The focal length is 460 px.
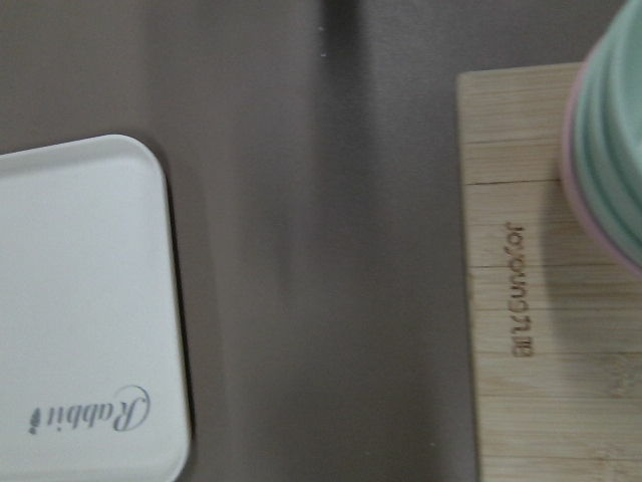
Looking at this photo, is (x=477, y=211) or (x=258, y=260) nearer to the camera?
(x=477, y=211)

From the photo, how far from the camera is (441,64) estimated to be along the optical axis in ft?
0.902

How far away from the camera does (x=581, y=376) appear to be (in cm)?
23.7

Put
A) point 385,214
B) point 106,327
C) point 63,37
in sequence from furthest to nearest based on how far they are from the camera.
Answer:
point 63,37 > point 106,327 > point 385,214

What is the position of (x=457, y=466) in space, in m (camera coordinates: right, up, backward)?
(0.076, -0.127, -0.258)

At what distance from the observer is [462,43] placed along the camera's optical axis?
27.3 centimetres

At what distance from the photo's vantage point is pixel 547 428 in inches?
9.37

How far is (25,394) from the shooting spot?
31.3cm

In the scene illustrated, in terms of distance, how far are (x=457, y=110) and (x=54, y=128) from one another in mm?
271

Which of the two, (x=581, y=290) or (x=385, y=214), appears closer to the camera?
(x=581, y=290)

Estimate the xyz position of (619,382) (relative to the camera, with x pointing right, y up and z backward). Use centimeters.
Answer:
(15.0, -7.2, -23.4)

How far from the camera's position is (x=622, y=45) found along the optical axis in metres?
0.150

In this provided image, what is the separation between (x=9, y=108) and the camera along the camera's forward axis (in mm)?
330

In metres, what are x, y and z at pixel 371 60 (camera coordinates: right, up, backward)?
(0.030, 0.109, -0.283)

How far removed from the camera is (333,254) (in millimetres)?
280

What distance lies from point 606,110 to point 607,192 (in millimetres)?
28

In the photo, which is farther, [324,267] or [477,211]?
[324,267]

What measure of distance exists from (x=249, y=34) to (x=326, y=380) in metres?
0.222

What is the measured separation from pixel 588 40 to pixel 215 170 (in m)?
0.232

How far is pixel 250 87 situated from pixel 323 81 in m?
0.048

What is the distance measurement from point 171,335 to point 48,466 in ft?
0.418

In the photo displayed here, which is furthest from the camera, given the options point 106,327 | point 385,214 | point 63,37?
point 63,37

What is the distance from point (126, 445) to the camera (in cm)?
29.5
